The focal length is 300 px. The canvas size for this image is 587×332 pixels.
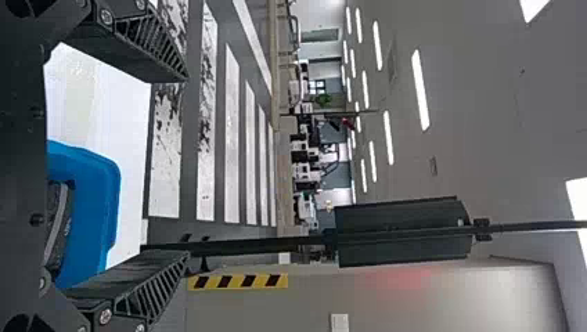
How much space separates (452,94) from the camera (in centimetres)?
363.8

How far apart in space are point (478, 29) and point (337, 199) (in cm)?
882.8

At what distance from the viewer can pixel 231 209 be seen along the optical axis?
11.792 feet

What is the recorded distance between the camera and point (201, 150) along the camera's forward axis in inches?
111.09

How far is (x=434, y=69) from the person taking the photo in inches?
164.00

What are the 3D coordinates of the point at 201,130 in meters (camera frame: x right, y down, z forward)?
(-0.918, -0.322, 2.850)

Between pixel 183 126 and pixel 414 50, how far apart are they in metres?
4.103

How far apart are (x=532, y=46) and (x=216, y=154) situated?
288.5cm

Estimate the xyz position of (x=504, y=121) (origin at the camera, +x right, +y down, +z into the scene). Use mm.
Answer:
(1800, -381, 2601)

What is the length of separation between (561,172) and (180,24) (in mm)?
3083

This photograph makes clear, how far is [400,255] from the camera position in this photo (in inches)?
64.94

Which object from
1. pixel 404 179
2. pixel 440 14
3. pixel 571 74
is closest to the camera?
pixel 571 74

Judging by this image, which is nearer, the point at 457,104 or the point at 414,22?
the point at 457,104

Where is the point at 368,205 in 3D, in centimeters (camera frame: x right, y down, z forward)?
(40.7, 23.5, 173.1)

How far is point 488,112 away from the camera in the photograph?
9.393ft

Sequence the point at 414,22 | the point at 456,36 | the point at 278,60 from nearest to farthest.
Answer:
the point at 456,36, the point at 414,22, the point at 278,60

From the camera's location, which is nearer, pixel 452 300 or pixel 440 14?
pixel 452 300

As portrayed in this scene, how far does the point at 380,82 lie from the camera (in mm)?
7698

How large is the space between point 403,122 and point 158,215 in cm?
505.8

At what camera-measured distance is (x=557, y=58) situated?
196.9cm

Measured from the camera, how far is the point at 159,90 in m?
2.137

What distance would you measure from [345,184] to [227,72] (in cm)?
832.2

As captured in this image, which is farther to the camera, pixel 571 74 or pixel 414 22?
pixel 414 22
